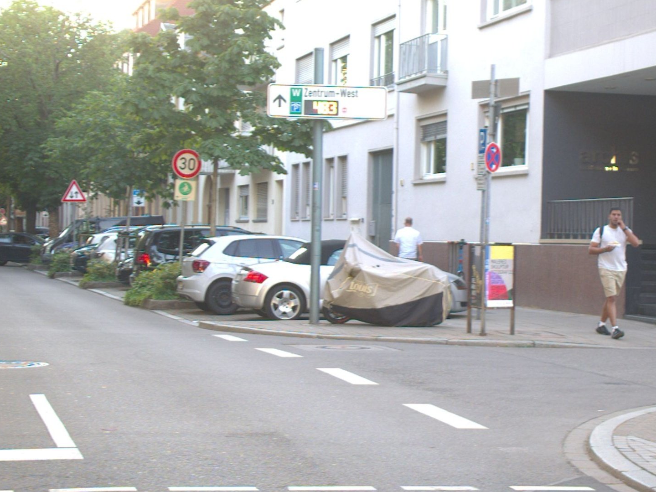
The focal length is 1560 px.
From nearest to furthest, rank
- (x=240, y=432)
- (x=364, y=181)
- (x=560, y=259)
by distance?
(x=240, y=432), (x=560, y=259), (x=364, y=181)

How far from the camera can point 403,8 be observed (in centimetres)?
3854

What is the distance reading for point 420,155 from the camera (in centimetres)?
3651

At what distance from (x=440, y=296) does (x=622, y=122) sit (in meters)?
7.44

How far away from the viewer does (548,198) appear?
29.0m

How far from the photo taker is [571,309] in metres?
27.9

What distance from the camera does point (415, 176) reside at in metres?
37.1

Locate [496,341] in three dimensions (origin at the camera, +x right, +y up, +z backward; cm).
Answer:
(224, -126, -2088)

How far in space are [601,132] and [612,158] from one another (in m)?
0.51

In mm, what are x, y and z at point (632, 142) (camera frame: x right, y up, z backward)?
(5621, 1894, -28950)

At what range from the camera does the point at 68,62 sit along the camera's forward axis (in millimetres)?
64551

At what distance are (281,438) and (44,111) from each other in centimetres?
5647

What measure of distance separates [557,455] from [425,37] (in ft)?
86.5

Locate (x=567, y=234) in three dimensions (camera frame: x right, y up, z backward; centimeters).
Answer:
(436, 21, -2849)

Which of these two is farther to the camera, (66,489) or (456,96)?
(456,96)

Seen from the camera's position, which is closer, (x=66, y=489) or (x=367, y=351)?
(x=66, y=489)

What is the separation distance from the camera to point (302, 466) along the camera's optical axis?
9964mm

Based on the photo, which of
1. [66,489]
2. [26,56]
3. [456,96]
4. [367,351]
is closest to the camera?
[66,489]

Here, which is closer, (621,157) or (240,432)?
(240,432)

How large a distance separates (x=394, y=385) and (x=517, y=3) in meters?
17.9

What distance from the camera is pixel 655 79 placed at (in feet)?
86.6

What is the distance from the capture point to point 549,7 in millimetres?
29170

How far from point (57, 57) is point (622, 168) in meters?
37.6
